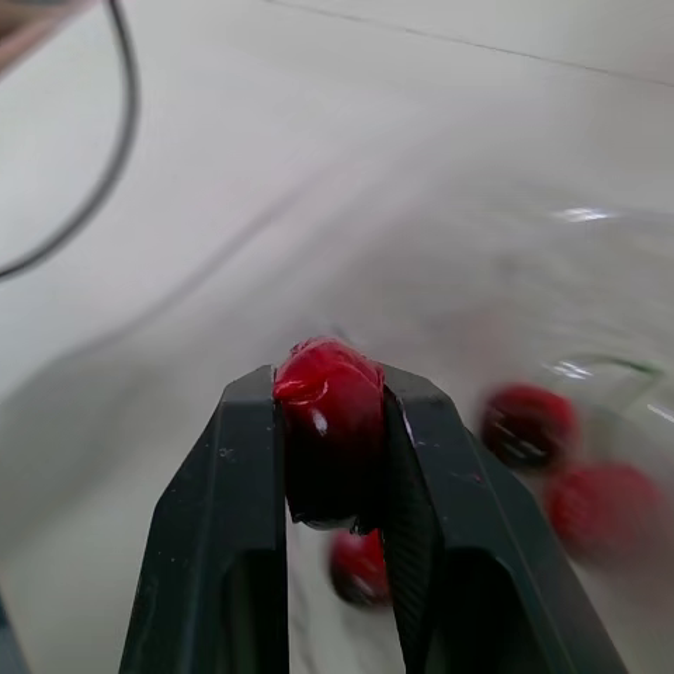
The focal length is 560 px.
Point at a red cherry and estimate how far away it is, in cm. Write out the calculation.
Location: (330, 400)
Edges: (328, 339), (328, 528)
Size in the image = 528 - 339 = 189 px
Real size ≈ 2.8 cm
Depth = focal length × real size / size in the image = 560 × 2.8 / 189 = 8.3 cm
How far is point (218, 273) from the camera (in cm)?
29.3
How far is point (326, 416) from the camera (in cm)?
7.7
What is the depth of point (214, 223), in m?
0.317
